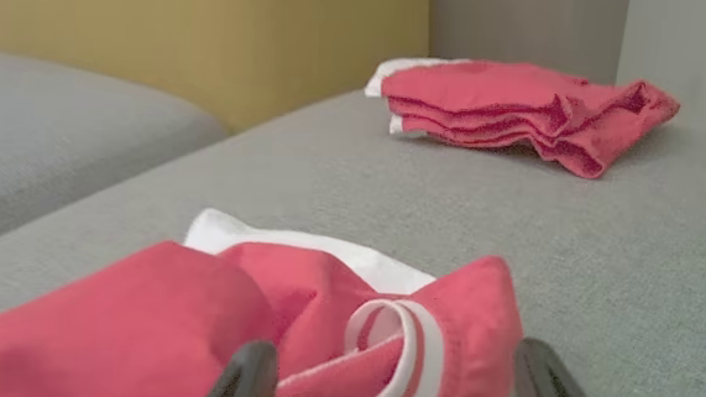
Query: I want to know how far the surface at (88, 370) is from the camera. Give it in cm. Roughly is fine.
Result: 12
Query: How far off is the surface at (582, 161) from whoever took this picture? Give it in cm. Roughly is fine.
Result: 38
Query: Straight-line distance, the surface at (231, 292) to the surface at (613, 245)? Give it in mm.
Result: 222
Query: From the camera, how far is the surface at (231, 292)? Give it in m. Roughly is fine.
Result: 0.14
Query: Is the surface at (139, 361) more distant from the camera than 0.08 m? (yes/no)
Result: yes
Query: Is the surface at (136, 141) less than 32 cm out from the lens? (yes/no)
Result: no
